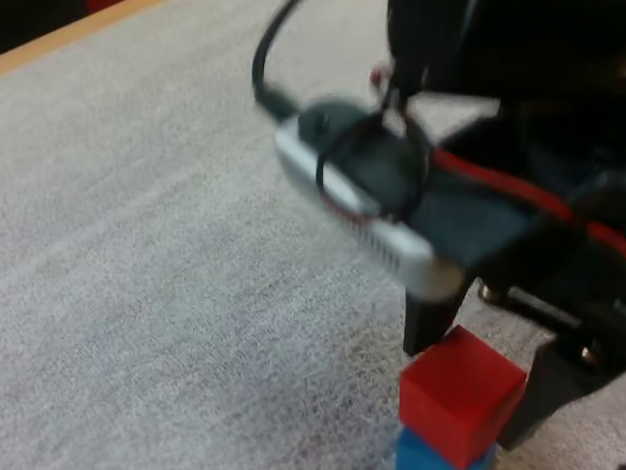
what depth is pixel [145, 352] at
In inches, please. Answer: Pixel [145, 352] has a depth from the camera of 16.6 inches.
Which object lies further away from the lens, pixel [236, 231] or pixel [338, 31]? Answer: Between pixel [236, 231] and pixel [338, 31], the one lying at greater depth is pixel [338, 31].
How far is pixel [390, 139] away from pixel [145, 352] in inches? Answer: The Euclidean distance from pixel [390, 139] to pixel [145, 352] measures 9.5 inches.
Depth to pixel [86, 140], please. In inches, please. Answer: The image puts pixel [86, 140] at a depth of 23.2 inches.
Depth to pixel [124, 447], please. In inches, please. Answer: The camera depth at pixel [124, 447] is 15.1 inches.
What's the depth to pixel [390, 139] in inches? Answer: The camera sees pixel [390, 139] at a depth of 9.5 inches.
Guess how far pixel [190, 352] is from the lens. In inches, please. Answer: The range from the camera to pixel [190, 352] is 16.4 inches.
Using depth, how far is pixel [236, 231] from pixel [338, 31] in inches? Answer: Measured in 3D, the distance from pixel [236, 231] to pixel [338, 31] is 10.5 inches.
